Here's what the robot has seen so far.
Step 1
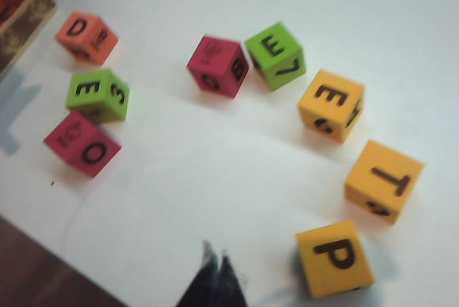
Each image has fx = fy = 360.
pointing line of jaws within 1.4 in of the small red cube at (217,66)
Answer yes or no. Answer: No
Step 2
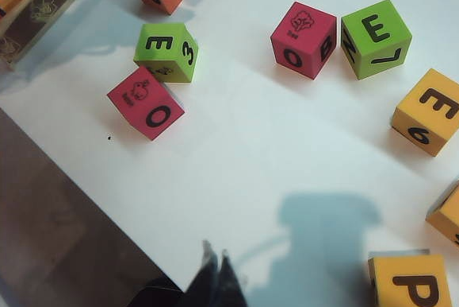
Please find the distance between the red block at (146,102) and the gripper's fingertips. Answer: Approx. 12.1 in
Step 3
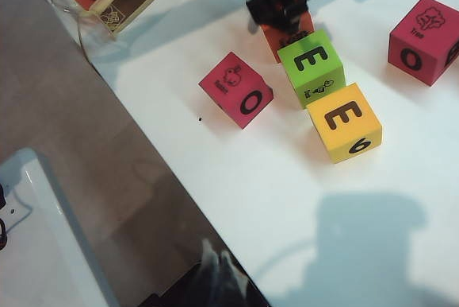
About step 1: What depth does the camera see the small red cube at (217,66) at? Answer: Approx. 16.3 in
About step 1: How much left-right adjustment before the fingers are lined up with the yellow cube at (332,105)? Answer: Right by 3.3 in
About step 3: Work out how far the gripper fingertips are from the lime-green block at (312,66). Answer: Approx. 11.0 in
